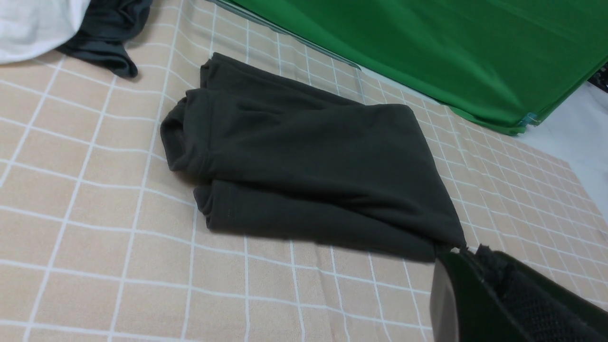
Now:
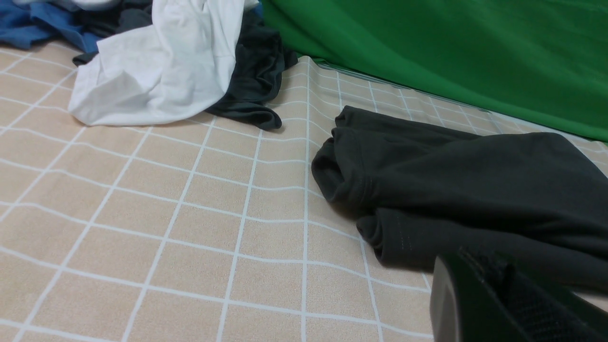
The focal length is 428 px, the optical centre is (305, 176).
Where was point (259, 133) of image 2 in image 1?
[112, 79]
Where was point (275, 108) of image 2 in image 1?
[136, 49]
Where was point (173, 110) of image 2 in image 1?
[13, 49]
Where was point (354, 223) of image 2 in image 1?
[192, 190]
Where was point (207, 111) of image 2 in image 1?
[55, 49]
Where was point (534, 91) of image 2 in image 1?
[401, 53]
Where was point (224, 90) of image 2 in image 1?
[75, 29]
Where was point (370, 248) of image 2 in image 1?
[202, 215]
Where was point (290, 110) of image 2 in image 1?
[152, 55]
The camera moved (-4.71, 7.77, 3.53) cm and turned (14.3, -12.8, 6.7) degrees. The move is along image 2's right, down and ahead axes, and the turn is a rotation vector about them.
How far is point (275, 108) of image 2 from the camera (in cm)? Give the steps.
Same point in image 1: (136, 49)
Lens distortion: small
Without the rotation = (136, 49) rotated by (-14.3, 12.8, -6.7) degrees = (237, 177)
Disparity in y = 177 − 108 = 69 px
Pixels from centre = 177 − 176 = 1 px
Depth = (focal length × move down − pixels from centre × move ahead) ÷ disparity = (428 × 7.77 − 1 × 3.53) ÷ 69 = (3325.56 − 3.53) ÷ 69 = 3322.03 ÷ 69 = 48.1 cm
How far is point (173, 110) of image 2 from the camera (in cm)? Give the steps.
Same point in image 1: (13, 49)
Lens distortion: small
Without the rotation = (13, 49) rotated by (-14.3, 12.8, -6.7) degrees = (138, 192)
Disparity in y = 192 − 110 = 82 px
Pixels from centre = 192 − 176 = 16 px
Depth = (focal length × move down − pixels from centre × move ahead) ÷ disparity = (428 × 7.77 − 16 × 3.53) ÷ 82 = (3325.56 − 56.48) ÷ 82 = 3269.08 ÷ 82 = 39.9 cm
